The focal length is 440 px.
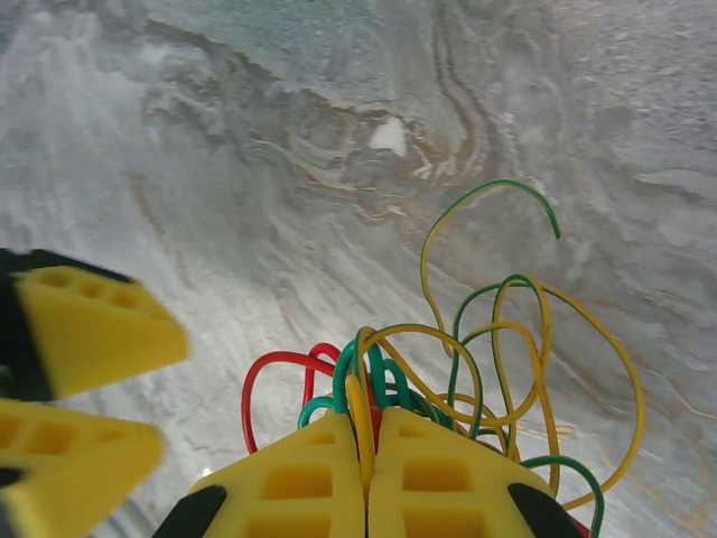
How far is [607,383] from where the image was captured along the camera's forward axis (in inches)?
6.37

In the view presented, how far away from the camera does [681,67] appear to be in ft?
0.509

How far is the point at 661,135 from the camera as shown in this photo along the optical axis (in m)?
0.157

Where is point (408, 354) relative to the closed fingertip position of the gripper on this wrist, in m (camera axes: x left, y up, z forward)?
(-0.022, -0.004, 0.112)

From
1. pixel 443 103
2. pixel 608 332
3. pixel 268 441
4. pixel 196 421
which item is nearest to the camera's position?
pixel 608 332

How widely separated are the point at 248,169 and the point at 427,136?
4.64 inches

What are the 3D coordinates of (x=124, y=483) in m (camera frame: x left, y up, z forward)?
(0.067, -0.061, 0.124)

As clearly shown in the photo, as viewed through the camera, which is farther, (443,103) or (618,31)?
(443,103)

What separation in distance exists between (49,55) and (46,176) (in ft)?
0.394

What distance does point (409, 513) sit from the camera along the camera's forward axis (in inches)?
2.28

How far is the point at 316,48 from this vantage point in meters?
0.245

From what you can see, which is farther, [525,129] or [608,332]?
[525,129]

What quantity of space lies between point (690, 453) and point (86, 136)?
453mm

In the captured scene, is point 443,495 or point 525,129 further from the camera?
point 525,129

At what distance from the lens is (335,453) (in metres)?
0.073

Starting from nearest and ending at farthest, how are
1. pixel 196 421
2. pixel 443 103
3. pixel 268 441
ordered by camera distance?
pixel 443 103, pixel 268 441, pixel 196 421

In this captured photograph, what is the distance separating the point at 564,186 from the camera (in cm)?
17.3

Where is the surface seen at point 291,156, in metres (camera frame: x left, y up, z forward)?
(0.039, 0.065, 0.250)

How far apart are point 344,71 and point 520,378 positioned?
177mm

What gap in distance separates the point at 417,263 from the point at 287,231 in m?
0.083

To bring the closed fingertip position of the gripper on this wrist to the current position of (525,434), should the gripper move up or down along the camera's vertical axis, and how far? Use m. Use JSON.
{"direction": "down", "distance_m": 0.031}

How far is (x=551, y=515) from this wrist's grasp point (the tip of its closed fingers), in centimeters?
4.5

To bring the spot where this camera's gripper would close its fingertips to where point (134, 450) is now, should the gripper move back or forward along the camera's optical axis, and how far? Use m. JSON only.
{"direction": "forward", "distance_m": 0.031}

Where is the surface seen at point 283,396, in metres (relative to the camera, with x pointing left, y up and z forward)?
(0.042, -0.070, 0.243)

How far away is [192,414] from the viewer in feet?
0.928

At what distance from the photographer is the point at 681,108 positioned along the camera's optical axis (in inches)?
6.08

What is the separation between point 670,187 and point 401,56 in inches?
5.23
